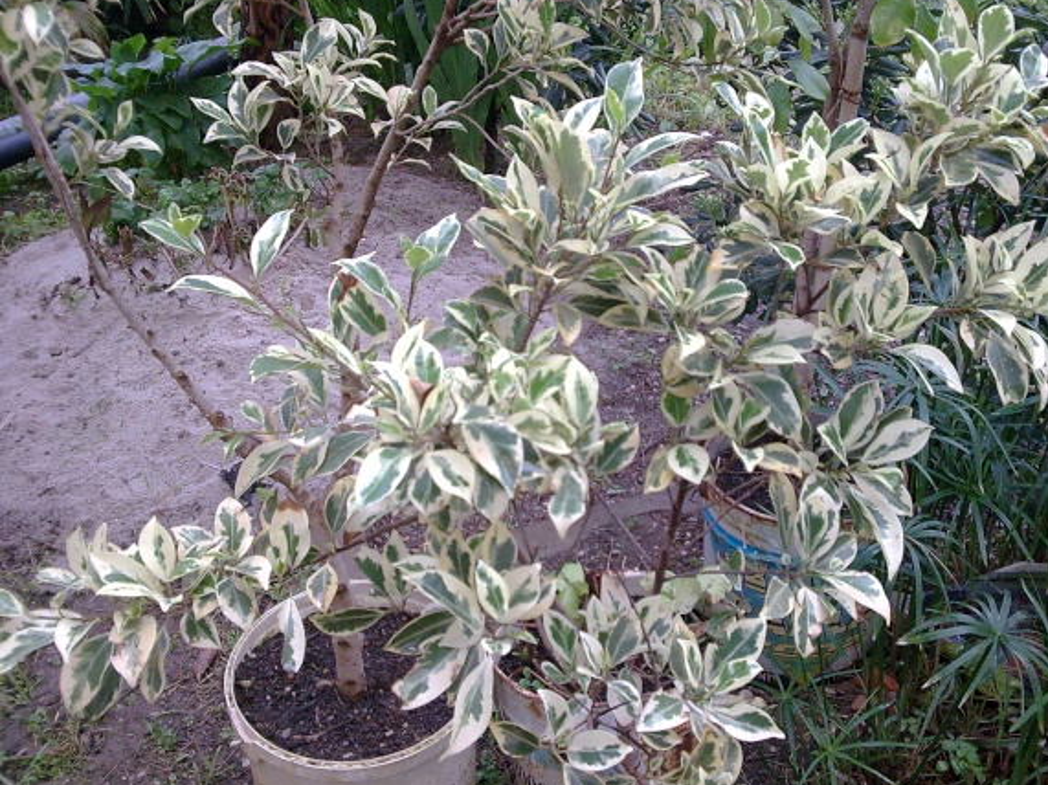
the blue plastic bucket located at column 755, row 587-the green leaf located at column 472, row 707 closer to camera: The green leaf.
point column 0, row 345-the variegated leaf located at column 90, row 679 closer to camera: The variegated leaf located at column 90, row 679.
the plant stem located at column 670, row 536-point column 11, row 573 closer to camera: The plant stem located at column 670, row 536.
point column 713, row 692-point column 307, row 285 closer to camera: Point column 713, row 692.
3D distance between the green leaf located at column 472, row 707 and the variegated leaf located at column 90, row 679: 0.5 m.
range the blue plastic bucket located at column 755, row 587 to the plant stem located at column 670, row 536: 0.5 m.
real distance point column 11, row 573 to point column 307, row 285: 1.0 m.
